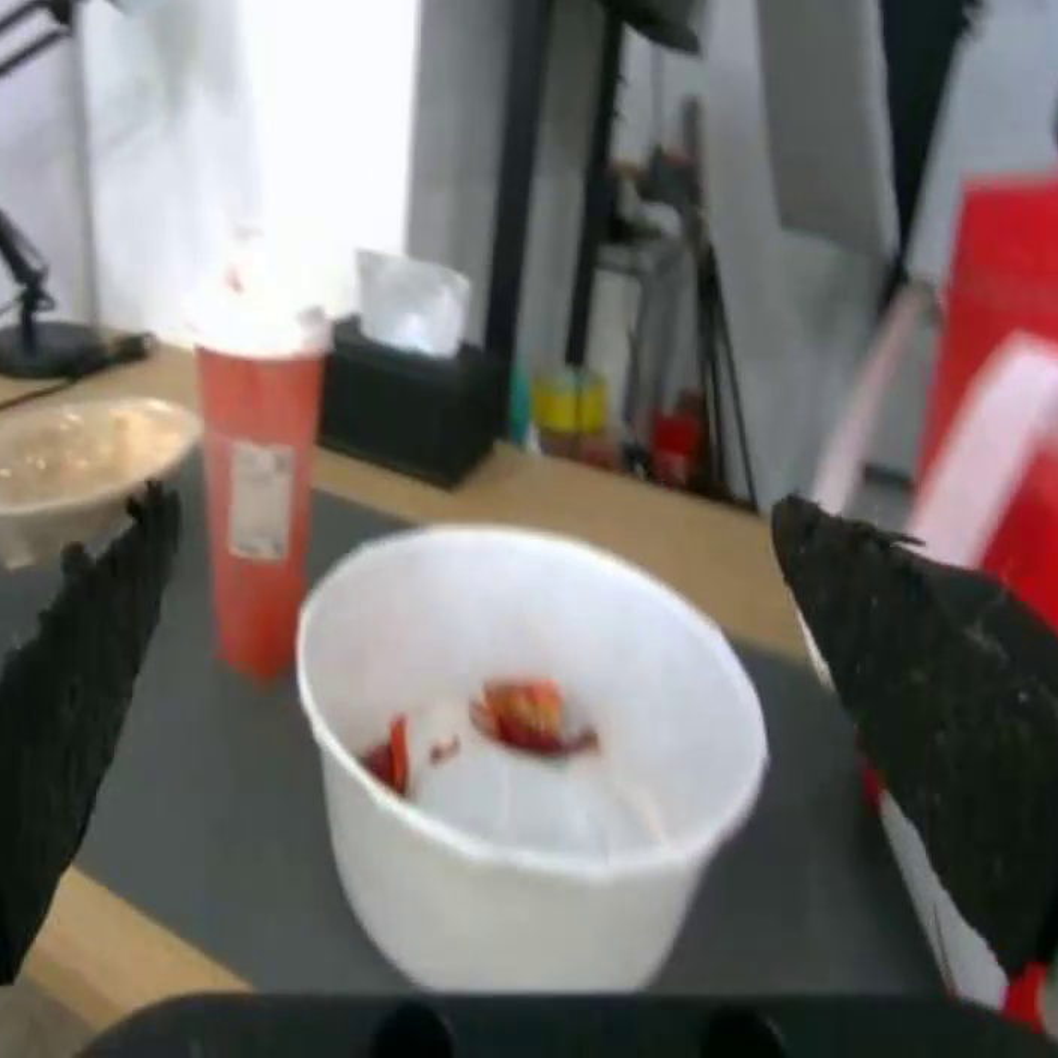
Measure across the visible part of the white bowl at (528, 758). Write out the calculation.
True span ~ 19.7 cm
Edges: (322, 758), (765, 758)
Apparent span = 765 - 322 = 443 px
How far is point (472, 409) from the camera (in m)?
0.777
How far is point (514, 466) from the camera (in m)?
0.835
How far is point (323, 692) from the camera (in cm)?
37.9
